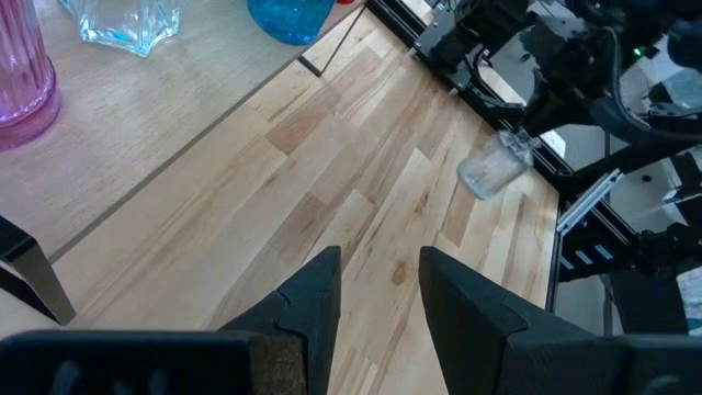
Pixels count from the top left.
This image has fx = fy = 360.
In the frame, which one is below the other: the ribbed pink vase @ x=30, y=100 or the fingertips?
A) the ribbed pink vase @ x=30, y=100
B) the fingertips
B
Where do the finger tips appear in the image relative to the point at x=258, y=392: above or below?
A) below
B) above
B
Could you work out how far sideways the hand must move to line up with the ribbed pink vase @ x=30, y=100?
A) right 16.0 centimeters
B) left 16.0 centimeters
B
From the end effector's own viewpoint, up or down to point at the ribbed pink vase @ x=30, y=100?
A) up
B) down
A
